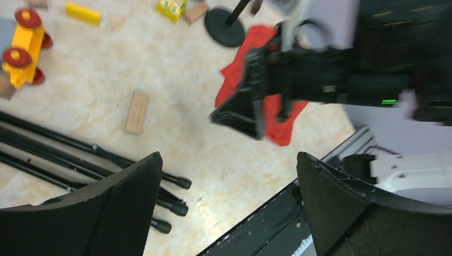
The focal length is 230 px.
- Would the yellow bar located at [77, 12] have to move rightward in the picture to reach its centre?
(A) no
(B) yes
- (B)
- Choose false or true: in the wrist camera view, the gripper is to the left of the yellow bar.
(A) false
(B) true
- (A)
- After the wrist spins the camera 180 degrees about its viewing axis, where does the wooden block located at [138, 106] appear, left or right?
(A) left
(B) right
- (B)
